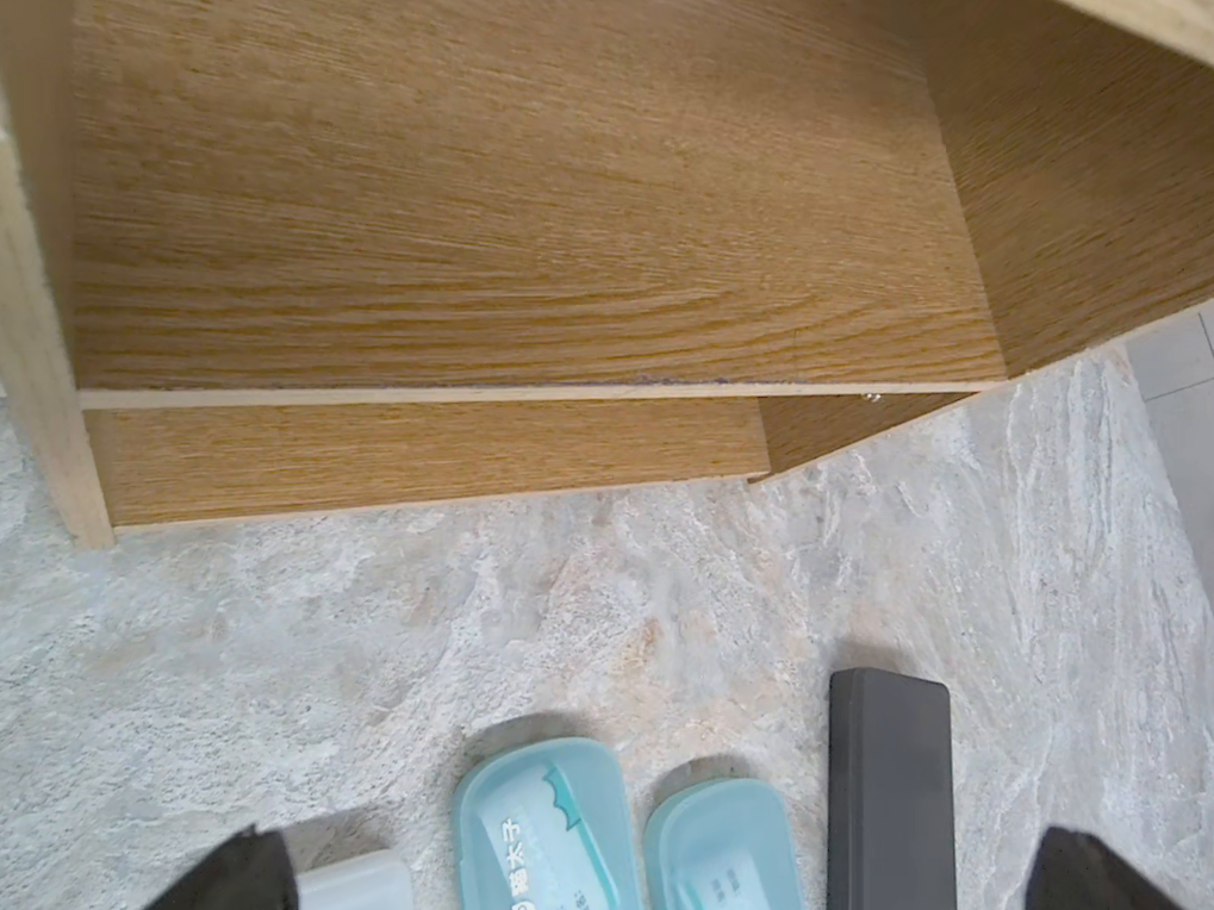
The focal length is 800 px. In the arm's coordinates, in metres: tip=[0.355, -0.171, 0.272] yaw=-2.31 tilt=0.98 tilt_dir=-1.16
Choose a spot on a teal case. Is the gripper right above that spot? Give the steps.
Teal case: pixel (717, 840)
Where the gripper would land: (306, 786)
Gap right in the picture ≈ 0.178 m
Gap up in the picture ≈ -0.023 m
Picture right, in the arm's axes = (cos(yaw), sin(yaw)) = (cos(-2.31), sin(-2.31)) = (-0.674, -0.739)
Picture up, in the arm's axes = (-sin(yaw), cos(yaw)) = (0.739, -0.674)
Move = gap right × picture right + gap up × picture up = 0.178 × (-0.674, -0.739) + (-0.023) × (0.739, -0.674) = (-0.137, -0.116) m
New position = tip + move = (0.355, -0.171) + (-0.137, -0.116) = (0.218, -0.287) m
Distance to move = √((-0.137)² + (-0.116)²) = 0.180 m
Lined up (within 0.02 m)? 0.180 ≥ 0.02, so no
